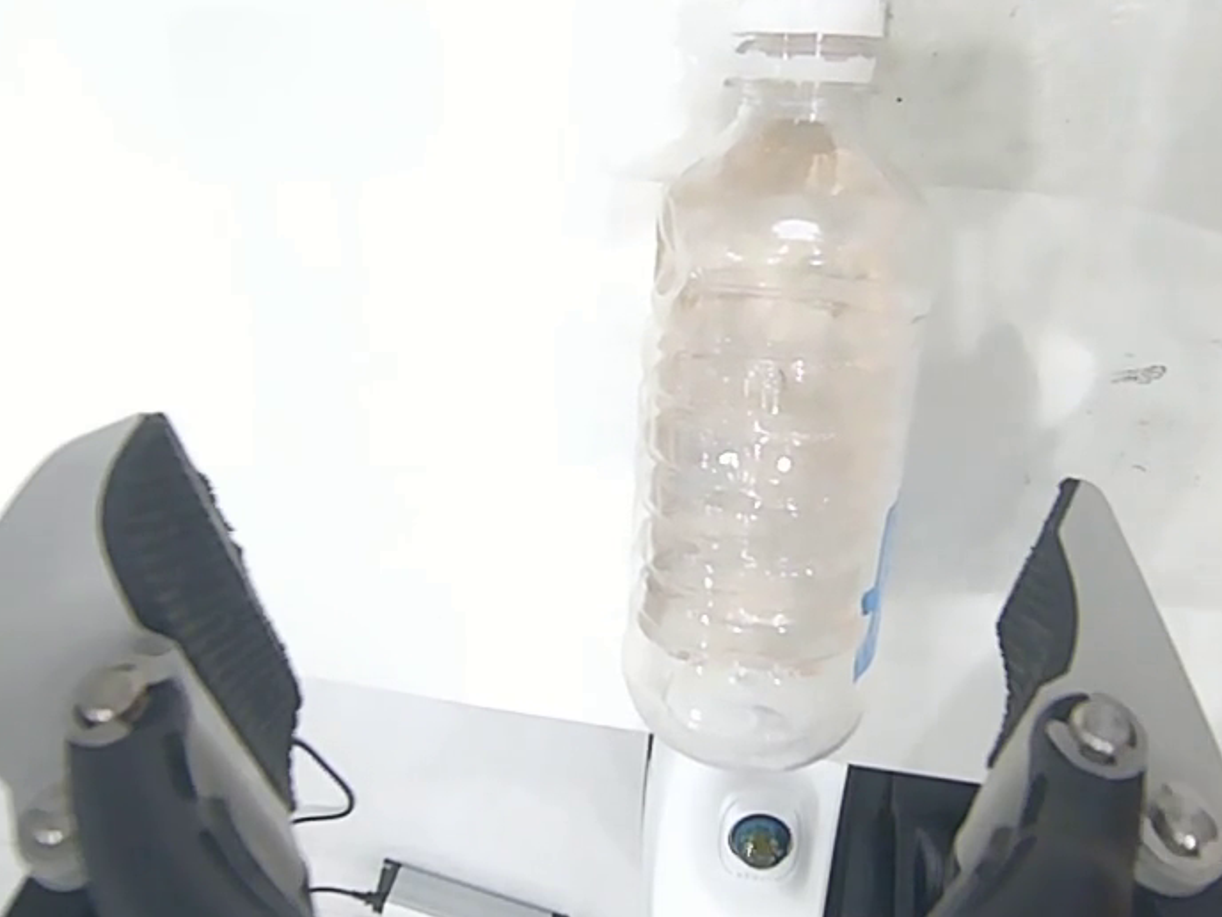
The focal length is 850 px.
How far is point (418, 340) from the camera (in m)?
0.242
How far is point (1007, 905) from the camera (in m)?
0.069
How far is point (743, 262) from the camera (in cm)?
17.4
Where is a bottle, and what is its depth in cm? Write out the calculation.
Position in the image: (791, 258)
Edge pixels: (649, 359), (912, 385)
Size in pixels = √((912 - 649)² + (385 - 359)²) = 264 px
Actual size ≈ 5.8 cm
Distance from the camera = focal length · actual size / size in pixels = 850 · 5.8 / 264 = 18.7 cm
